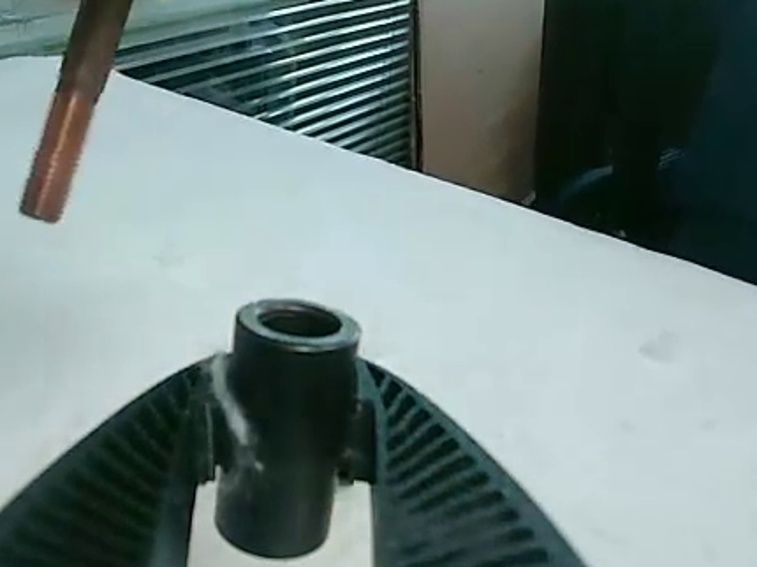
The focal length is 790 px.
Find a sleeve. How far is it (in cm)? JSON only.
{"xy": [289, 409], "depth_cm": 12.1}
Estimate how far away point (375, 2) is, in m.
1.20
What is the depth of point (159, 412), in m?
0.12
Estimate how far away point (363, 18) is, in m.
1.19
